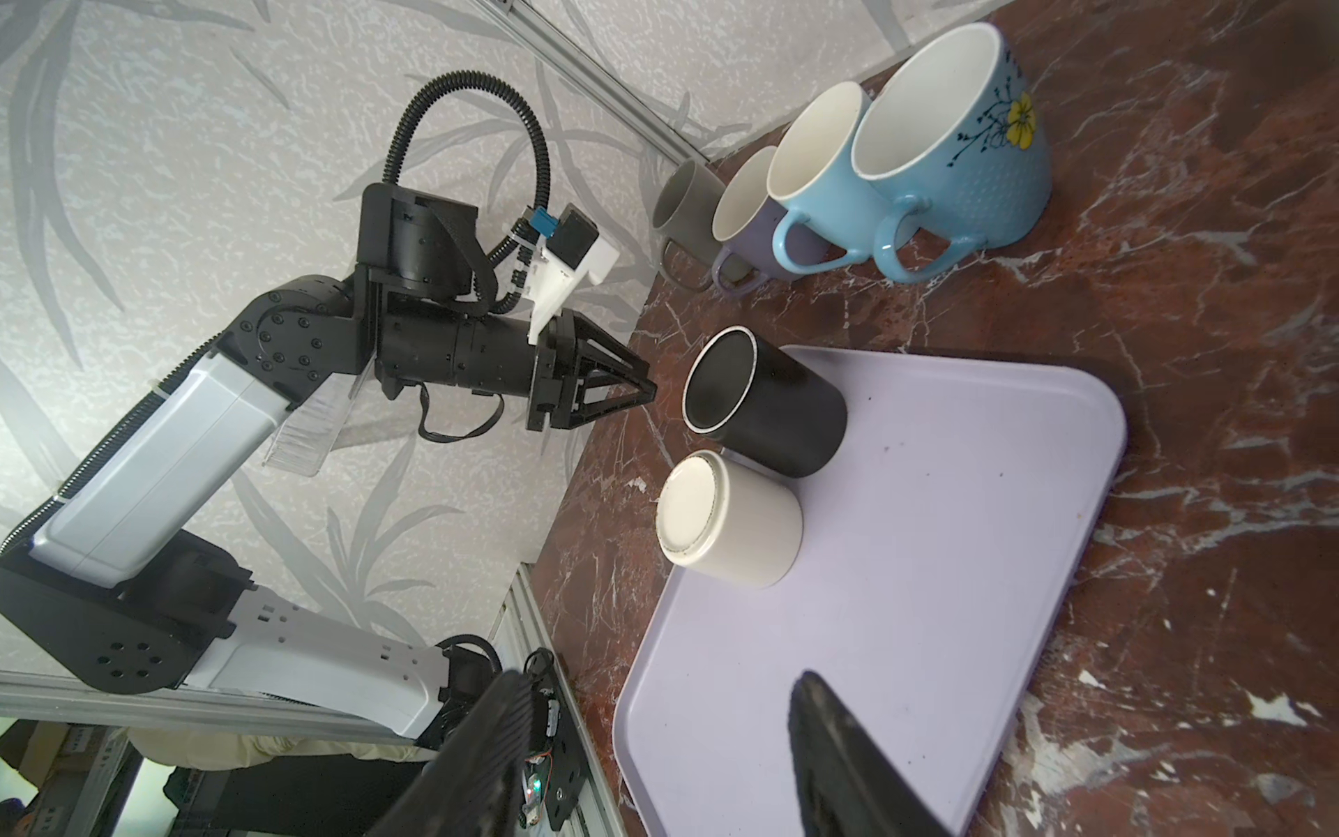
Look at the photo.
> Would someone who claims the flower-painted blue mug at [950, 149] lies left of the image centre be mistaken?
yes
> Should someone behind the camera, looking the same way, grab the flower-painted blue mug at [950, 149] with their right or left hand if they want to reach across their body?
left
